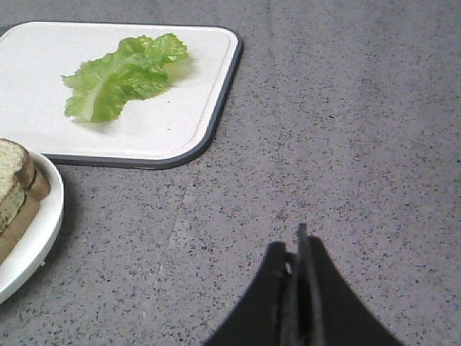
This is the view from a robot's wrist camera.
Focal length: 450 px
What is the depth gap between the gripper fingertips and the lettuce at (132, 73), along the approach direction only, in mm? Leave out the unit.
373

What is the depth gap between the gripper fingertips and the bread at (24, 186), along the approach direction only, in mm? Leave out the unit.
220

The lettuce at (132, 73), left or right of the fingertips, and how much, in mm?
170 left

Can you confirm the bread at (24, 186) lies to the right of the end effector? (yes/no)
No

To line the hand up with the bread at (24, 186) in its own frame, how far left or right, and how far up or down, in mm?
209 left, 77 down

